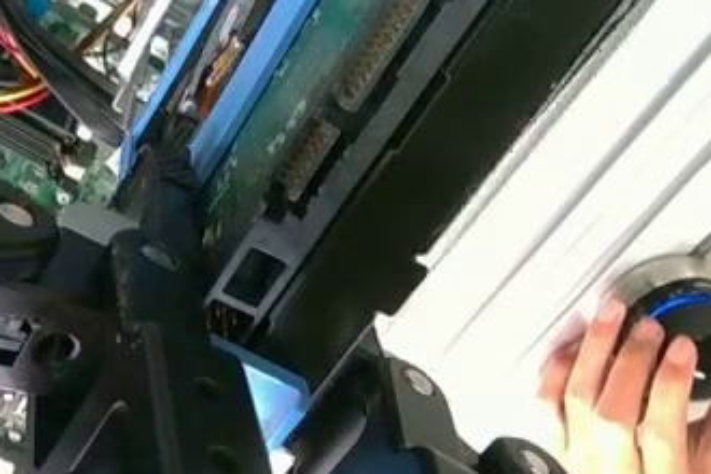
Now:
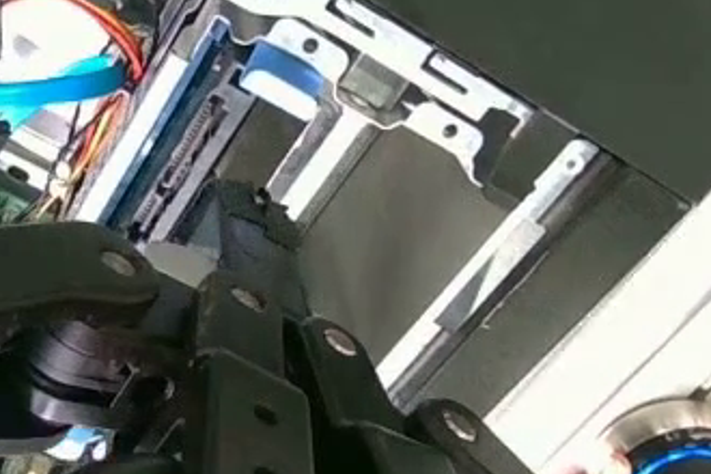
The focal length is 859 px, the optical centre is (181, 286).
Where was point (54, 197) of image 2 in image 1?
[136, 0]
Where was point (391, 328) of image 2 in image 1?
hidden
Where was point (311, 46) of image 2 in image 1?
out of view
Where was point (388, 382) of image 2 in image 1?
hidden
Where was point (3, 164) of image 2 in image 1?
[74, 1]
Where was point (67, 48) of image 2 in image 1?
out of view
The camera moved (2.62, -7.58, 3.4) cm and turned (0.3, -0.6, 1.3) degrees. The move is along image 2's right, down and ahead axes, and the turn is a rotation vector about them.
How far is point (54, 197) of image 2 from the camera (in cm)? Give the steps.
Same point in image 1: (136, 0)
Lens distortion: small
Without the rotation = (136, 0) rotated by (-0.3, 0.6, -1.3) degrees = (139, 6)
Parallax in y = 6 - 197 = -191 px
Pixels from centre = 6 - 286 = -280 px
Depth = (focal length * move down - pixels from centre * move ahead) / parallax = (859 * (-7.58) - (-280) * 3.4) / (-191) = (-6511.22 - (-952)) / (-191) = -5559.22 / (-191) = 29.1 cm
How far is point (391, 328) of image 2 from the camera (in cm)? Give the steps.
Same point in image 1: hidden, so can't triangulate
Depth ~ 25.8 cm
